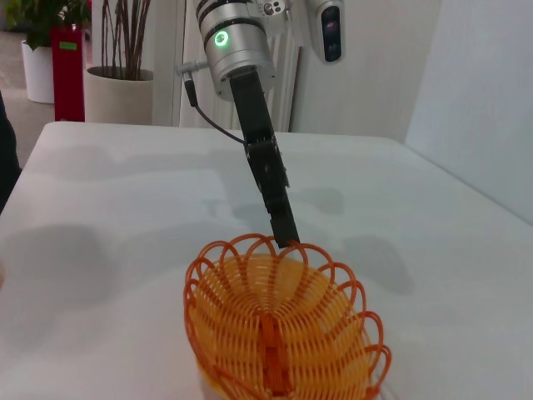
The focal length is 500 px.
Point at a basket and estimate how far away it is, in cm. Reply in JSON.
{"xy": [276, 331], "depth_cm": 37.4}
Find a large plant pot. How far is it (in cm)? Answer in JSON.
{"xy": [37, 62], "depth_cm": 333.6}
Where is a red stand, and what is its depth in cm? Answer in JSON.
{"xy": [67, 39], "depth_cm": 307.2}
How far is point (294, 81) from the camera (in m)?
1.80
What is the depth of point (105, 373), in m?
0.32
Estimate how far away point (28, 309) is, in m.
0.37
